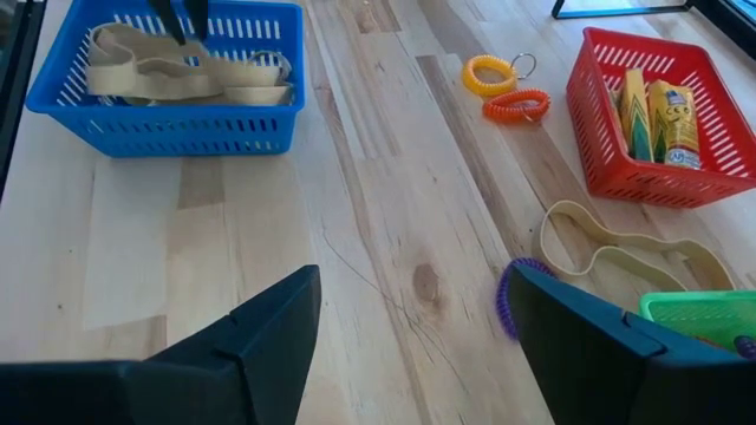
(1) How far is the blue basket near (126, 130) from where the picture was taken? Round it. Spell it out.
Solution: nine inches
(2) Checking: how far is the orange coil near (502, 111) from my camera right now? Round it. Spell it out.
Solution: thirteen inches
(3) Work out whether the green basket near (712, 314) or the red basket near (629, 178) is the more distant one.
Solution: the red basket
